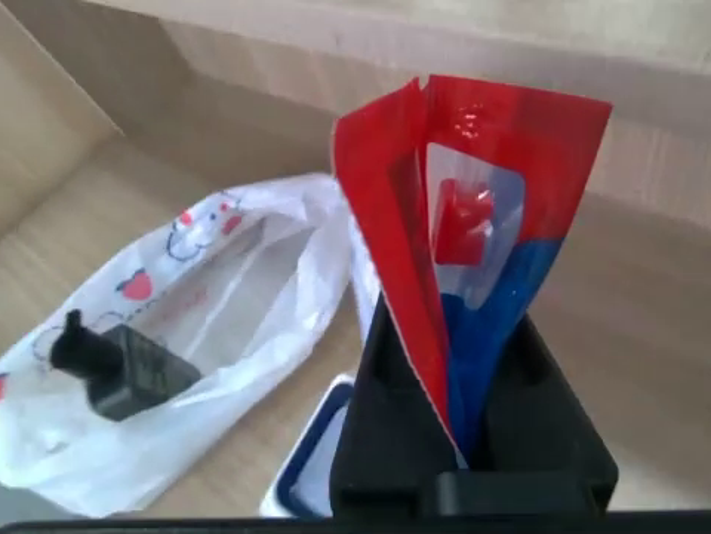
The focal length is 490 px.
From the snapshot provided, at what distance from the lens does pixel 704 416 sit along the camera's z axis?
302 millimetres

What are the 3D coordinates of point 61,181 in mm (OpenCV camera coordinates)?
(-406, -119, 698)

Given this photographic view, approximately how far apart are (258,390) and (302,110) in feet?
1.227

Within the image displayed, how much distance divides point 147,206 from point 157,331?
7.53 inches

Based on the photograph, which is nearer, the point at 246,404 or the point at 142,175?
the point at 246,404

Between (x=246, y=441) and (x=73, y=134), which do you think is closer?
(x=246, y=441)

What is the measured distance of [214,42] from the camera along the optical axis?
0.631 m

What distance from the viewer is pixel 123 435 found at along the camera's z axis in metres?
0.349

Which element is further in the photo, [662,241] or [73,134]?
[73,134]

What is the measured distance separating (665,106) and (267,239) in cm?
41.4

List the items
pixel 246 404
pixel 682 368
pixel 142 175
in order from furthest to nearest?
pixel 142 175, pixel 246 404, pixel 682 368

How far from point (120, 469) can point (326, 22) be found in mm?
326

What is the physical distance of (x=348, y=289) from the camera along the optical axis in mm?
444

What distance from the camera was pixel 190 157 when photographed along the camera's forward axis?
636 mm

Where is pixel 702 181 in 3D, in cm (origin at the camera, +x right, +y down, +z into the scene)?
(26.0, -6.4, 33.8)

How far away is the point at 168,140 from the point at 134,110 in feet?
0.267

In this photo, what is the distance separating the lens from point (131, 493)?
0.372 metres

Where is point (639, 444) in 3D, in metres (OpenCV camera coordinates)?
(0.190, 0.119, 0.306)

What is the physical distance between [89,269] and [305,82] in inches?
13.01

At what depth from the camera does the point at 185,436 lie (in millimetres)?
365

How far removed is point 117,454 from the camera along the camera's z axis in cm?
34.6

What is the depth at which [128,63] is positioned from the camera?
671mm

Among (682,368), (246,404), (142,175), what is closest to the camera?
(682,368)
